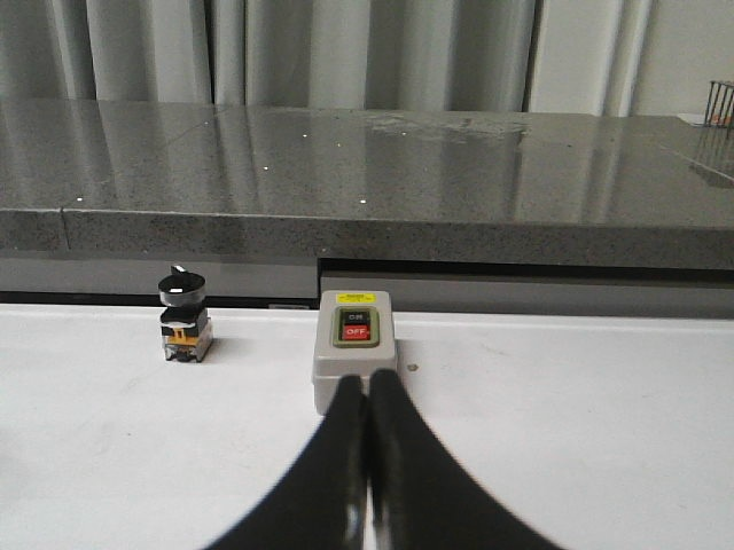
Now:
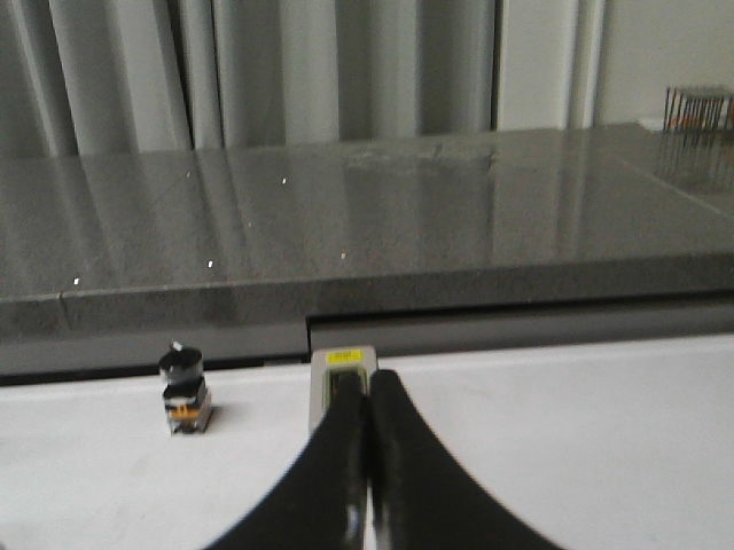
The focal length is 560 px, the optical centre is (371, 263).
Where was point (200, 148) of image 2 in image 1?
[220, 103]
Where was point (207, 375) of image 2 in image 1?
[208, 308]
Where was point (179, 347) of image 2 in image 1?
[181, 270]
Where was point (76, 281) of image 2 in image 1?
[79, 199]
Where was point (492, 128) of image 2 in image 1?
[523, 111]
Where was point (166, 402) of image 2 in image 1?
[163, 325]
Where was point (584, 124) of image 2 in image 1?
[620, 113]
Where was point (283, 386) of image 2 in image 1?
[287, 329]
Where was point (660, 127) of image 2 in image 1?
[700, 121]
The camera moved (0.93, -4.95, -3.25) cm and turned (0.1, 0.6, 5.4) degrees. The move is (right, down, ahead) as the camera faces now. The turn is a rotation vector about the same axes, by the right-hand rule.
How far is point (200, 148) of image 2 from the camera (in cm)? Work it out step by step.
Same point in image 1: (220, 103)
Lens distortion: small
Corrected for the turn = (220, 103) rotated by (-0.1, -0.6, -5.4) degrees = (199, 119)
Disparity in y = 119 - 148 = -29 px
Pixels from centre = 119 - 263 = -144 px
Depth = (focal length * move down - pixels from centre * move ahead) / disparity = (560 * (-4.95) - (-144) * (-3.25)) / (-29) = (-2772 - 468) / (-29) = -3240 / (-29) = 111.7 cm
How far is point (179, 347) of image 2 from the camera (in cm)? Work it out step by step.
Same point in image 1: (181, 270)
Lens distortion: small
Corrected for the turn = (181, 270) rotated by (-0.1, -0.6, -5.4) degrees = (176, 289)
Disparity in y = 289 - 347 = -58 px
Pixels from centre = 289 - 263 = 26 px
Depth = (focal length * move down - pixels from centre * move ahead) / disparity = (560 * (-4.95) - 26 * (-3.25)) / (-58) = (-2772 - (-84.5)) / (-58) = -2687.5 / (-58) = 46.3 cm
